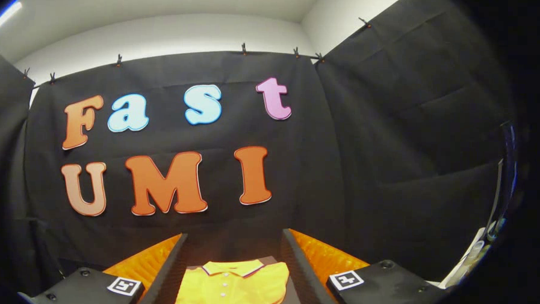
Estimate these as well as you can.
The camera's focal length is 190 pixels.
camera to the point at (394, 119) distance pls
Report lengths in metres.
Estimated at 0.848 m.
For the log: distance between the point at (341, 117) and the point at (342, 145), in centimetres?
It's about 18.9 cm.
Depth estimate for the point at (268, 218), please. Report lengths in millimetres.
Looks like 911 mm.
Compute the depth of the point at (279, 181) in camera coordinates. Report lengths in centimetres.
Depth: 97.1 cm.
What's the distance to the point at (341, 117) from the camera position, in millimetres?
Around 1133 mm.
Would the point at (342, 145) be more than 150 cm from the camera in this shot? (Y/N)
N
